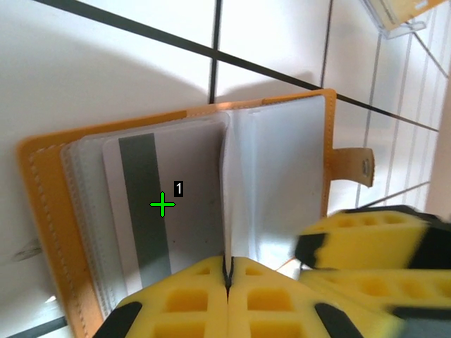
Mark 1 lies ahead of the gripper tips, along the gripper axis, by 1.8 cm.
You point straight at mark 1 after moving 2.4 cm to the left and 1.5 cm up.
